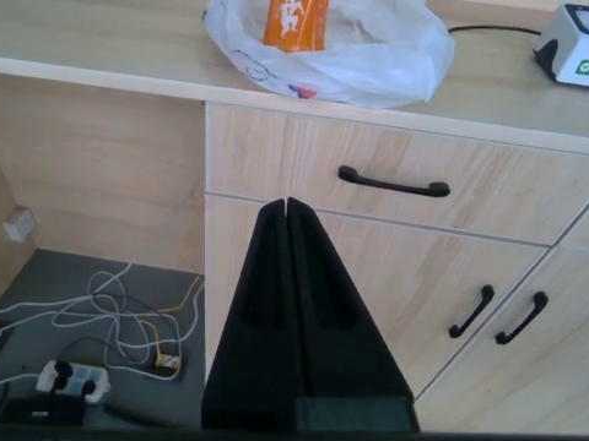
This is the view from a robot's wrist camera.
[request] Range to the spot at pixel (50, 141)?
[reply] Depth: 42.2 in.
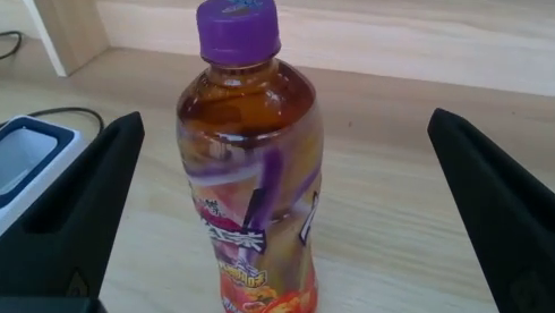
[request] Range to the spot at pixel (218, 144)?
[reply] Depth: 5.0 in.
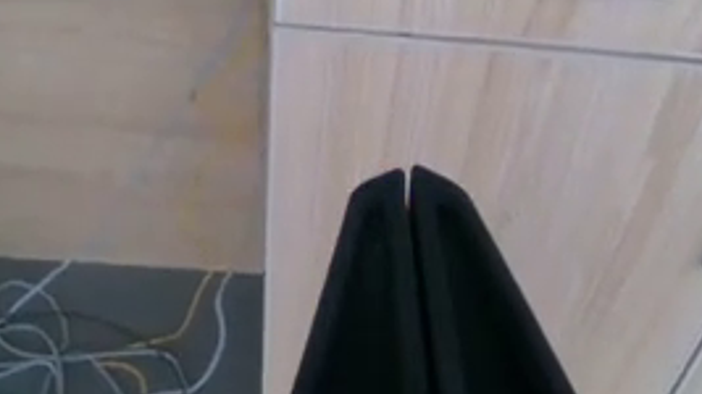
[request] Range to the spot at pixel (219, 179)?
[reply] Depth: 54.7 in.
